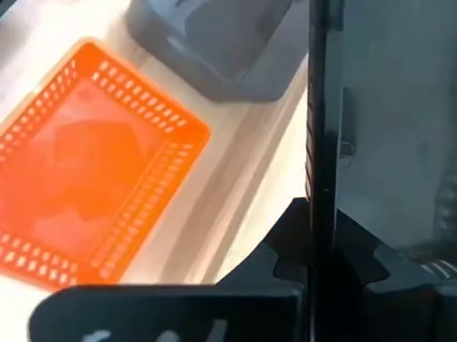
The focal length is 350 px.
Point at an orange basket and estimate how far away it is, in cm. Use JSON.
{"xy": [55, 198], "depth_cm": 26.8}
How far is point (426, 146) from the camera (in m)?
0.145
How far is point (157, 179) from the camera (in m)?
0.289
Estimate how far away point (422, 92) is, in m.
0.138
